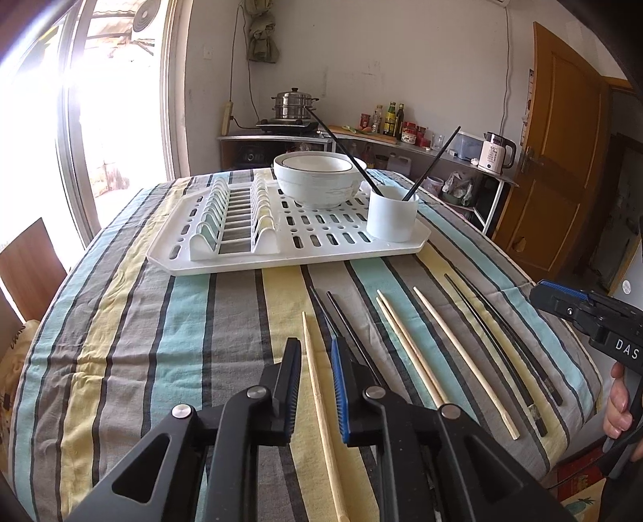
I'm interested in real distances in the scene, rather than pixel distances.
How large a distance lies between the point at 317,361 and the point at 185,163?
1.442 m

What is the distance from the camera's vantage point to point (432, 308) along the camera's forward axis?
0.242 meters

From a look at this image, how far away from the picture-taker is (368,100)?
1343 mm

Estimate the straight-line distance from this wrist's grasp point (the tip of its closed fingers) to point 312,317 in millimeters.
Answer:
97

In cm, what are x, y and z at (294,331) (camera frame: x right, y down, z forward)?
(-2.1, 4.4, 21.3)

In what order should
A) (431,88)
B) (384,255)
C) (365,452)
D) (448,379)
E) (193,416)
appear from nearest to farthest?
(193,416), (365,452), (448,379), (384,255), (431,88)

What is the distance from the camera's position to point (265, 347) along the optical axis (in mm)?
196

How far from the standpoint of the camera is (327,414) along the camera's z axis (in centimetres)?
15.7

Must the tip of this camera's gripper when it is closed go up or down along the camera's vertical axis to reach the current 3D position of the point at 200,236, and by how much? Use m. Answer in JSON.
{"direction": "up", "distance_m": 0.084}

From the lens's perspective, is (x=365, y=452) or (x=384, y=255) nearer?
(x=365, y=452)

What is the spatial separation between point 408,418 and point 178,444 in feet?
0.228

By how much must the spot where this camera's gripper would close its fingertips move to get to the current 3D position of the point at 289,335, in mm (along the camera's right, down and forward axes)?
(-25, 12, 78)

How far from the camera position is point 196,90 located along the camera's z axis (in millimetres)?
938

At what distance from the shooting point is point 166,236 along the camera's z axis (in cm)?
29.9

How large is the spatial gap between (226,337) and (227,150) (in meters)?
1.612

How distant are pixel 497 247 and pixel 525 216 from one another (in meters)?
1.327

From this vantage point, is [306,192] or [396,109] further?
[396,109]

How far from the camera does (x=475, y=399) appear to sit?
0.537 feet

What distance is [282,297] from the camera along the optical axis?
0.243m

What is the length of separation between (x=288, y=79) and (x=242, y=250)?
1790 millimetres

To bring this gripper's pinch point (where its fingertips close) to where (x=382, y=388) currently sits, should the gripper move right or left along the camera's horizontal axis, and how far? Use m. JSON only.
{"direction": "right", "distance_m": 0.023}

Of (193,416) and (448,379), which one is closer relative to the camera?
(193,416)

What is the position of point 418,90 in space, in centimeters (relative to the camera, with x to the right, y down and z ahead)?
(67.7, -128.8, 119.7)

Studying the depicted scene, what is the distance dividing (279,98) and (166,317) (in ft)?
5.114

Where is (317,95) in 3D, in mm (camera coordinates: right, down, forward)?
(-6, -1330, 1401)

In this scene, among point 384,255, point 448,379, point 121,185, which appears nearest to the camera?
point 448,379

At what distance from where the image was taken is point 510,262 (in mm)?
344
